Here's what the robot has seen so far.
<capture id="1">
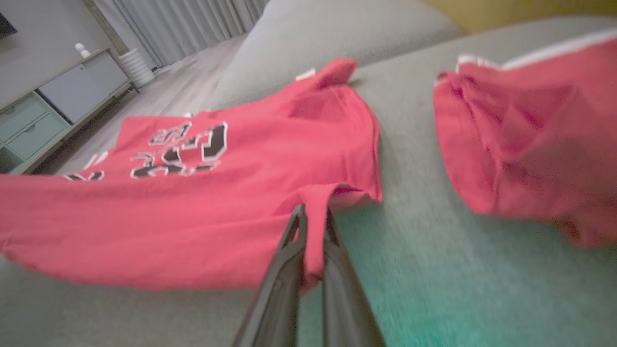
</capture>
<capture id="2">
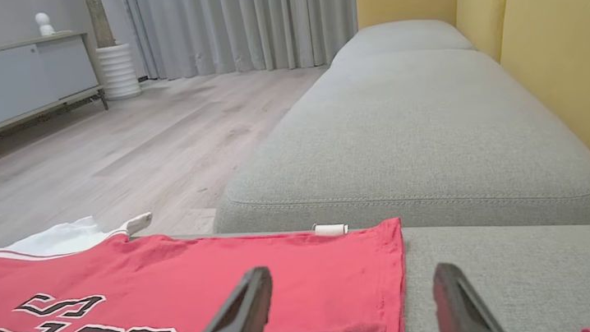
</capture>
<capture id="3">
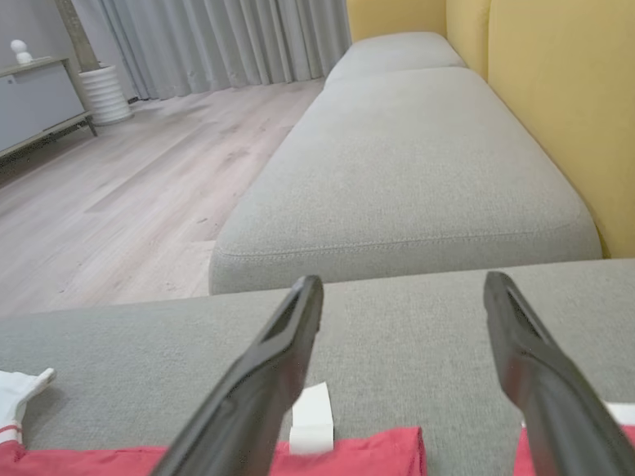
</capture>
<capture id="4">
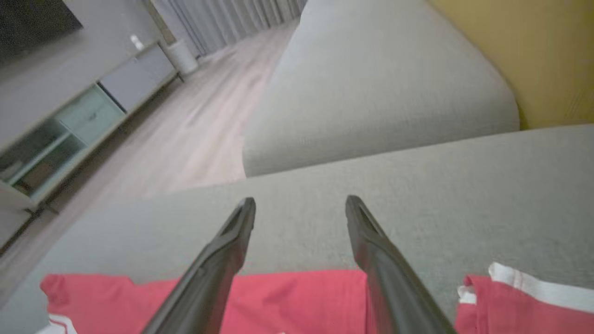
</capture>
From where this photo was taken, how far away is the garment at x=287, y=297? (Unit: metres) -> 0.189
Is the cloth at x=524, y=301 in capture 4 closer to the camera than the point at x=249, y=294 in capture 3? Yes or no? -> Yes
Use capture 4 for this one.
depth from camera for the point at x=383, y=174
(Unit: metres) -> 0.289
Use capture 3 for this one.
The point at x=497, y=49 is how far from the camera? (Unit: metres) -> 1.154
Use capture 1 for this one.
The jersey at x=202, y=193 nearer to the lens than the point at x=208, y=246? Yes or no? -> No
